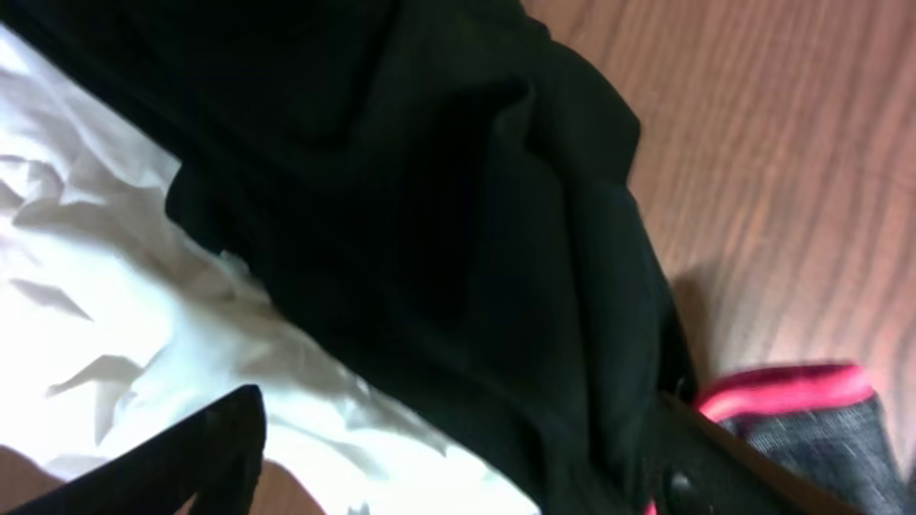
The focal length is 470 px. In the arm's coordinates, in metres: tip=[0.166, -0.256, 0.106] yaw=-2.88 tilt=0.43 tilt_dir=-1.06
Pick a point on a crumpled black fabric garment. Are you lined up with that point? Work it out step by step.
Crumpled black fabric garment: pixel (428, 186)
Spot straight below the gripper: (482, 330)
Gap right in the picture: about -0.019 m
Gap up in the picture: about 0.060 m
Picture right, in the arm's axes = (cos(yaw), sin(yaw)) = (cos(-2.88), sin(-2.88)) = (-0.966, -0.259)
Picture up, in the arm's axes = (-sin(yaw), cos(yaw)) = (0.259, -0.966)
Move = gap right * picture right + gap up * picture up = -0.019 * (-0.966, -0.259) + 0.060 * (0.259, -0.966) = (0.034, -0.053) m
Target = tip + move = (0.166, -0.256) + (0.034, -0.053) = (0.200, -0.309) m
Distance to move = sqrt(0.034^2 + (-0.053)^2) = 0.063 m
Lined up (within 0.02 m)? 0.063 >= 0.02, so no
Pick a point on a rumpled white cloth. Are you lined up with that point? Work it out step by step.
Rumpled white cloth: pixel (129, 329)
Spot straight below the gripper: (482, 330)
Gap right in the picture: about -0.127 m
Gap up in the picture: about 0.006 m
Picture right, in the arm's axes = (cos(yaw), sin(yaw)) = (cos(-2.88), sin(-2.88)) = (-0.966, -0.259)
Picture up, in the arm's axes = (-sin(yaw), cos(yaw)) = (0.259, -0.966)
Move = gap right * picture right + gap up * picture up = -0.127 * (-0.966, -0.259) + 0.006 * (0.259, -0.966) = (0.124, 0.027) m
Target = tip + move = (0.166, -0.256) + (0.124, 0.027) = (0.290, -0.229) m
Distance to move = sqrt(0.124^2 + 0.027^2) = 0.127 m
Lined up (within 0.02 m)? 0.127 >= 0.02, so no
